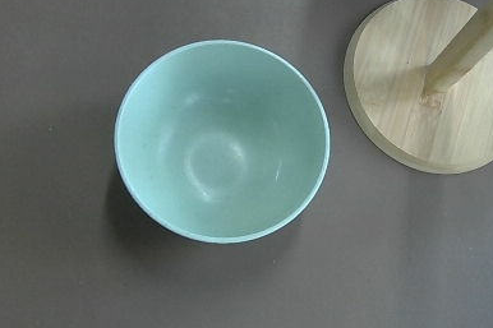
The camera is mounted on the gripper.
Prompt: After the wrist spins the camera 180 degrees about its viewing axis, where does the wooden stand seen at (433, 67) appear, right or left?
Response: left

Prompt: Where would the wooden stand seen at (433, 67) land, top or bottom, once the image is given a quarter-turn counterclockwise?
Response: top

